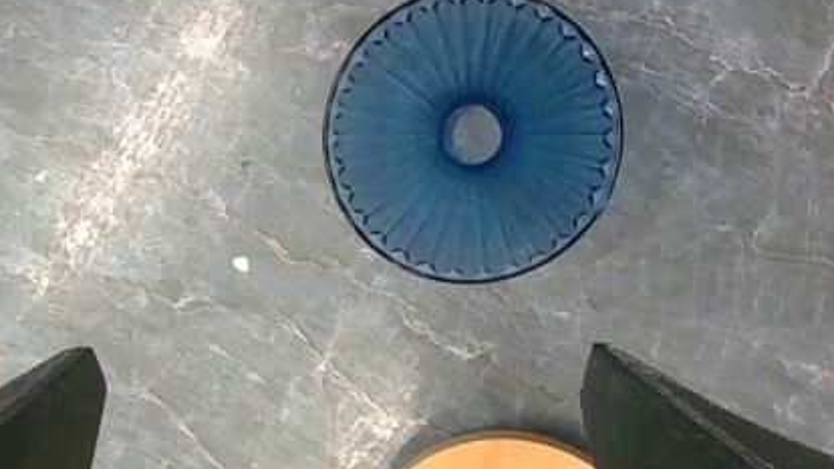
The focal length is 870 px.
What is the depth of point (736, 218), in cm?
34.6
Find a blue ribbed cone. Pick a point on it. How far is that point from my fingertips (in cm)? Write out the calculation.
Where the fingertips would meet: pixel (339, 368), depth ≈ 14.9 cm
Blue ribbed cone: pixel (476, 103), depth ≈ 34.8 cm
Forward = object depth - fingertip depth = 34.8 - 14.9 = 19.9 cm
Right of the fingertips ≈ 5.2 cm
Down from the fingertips ≈ -8.3 cm
Distance = √(forward² + right² + down²) = √(19.9² + 5.2² + (-8.3)²) = 22.2 cm
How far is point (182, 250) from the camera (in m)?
0.383
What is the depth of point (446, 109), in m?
0.350
